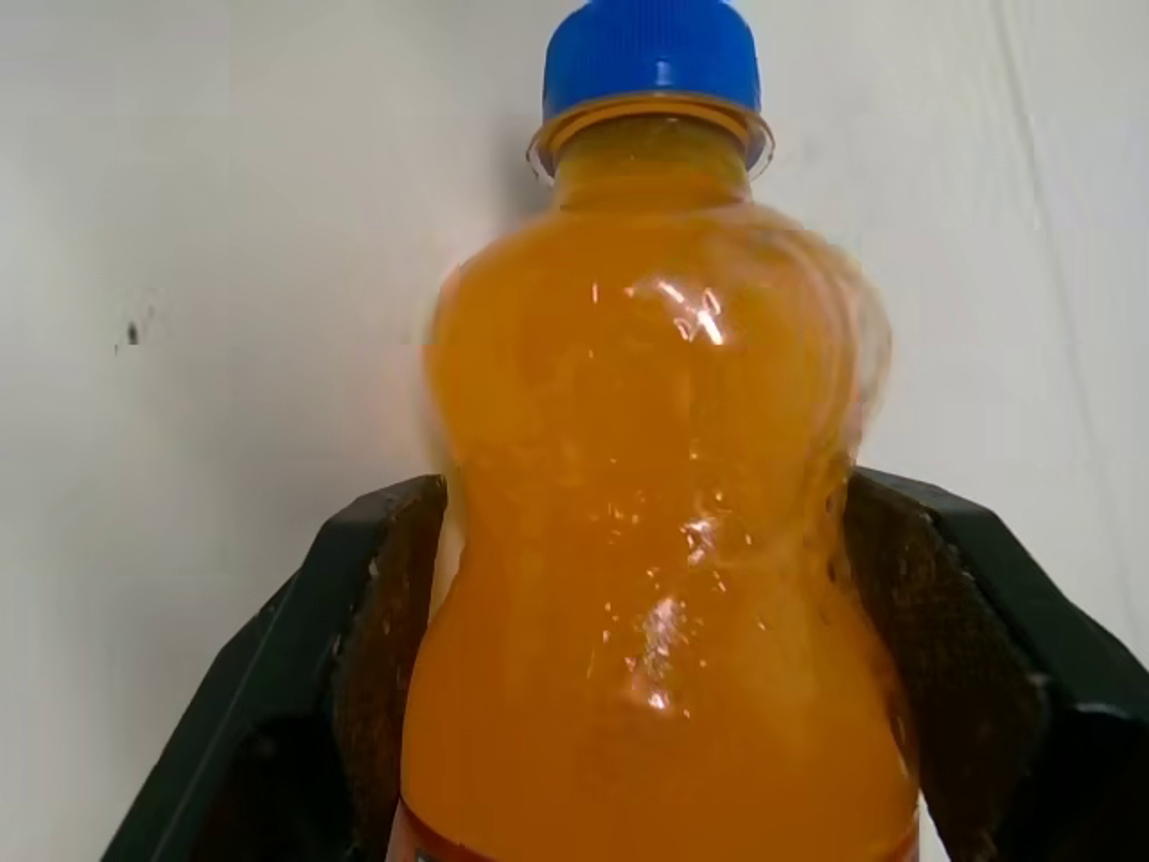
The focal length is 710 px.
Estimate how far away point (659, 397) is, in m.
0.075
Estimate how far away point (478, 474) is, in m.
0.082
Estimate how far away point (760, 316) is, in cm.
7.7
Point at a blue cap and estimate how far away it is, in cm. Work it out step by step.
Position in the image: (620, 45)
Edge pixels: (546, 60), (754, 53)
Size in pixels = √((754 − 546)² + (60 − 53)²) = 208 px
True size ≈ 2.6 cm
Depth = focal length × true size / size in pixels = 710 × 2.6 / 208 = 8.9 cm
